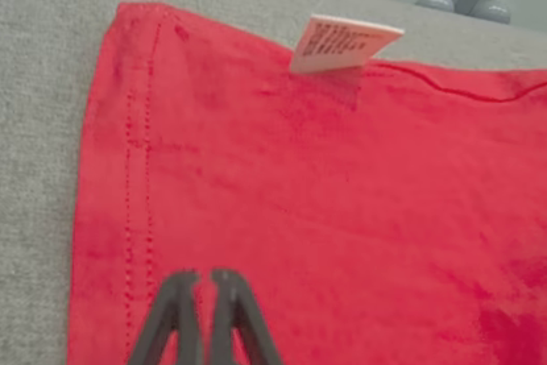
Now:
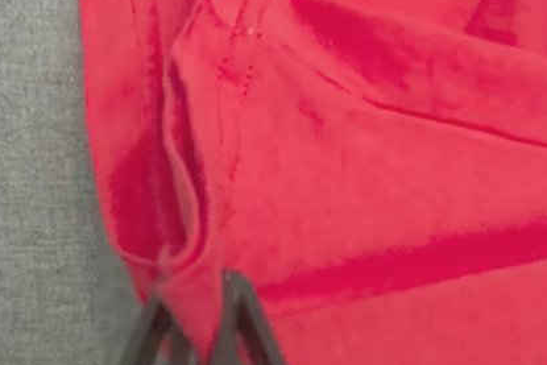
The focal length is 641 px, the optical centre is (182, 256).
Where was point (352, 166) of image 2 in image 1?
out of view
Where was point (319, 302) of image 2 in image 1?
out of view
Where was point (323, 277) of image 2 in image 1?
out of view
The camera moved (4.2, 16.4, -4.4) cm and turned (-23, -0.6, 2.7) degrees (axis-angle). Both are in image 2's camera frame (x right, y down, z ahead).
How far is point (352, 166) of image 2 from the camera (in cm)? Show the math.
In image 1: out of view, so can't triangulate
Estimated depth ≈ 14.6 cm
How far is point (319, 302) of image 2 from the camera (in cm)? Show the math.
In image 1: out of view, so can't triangulate
Estimated depth ≈ 14.4 cm
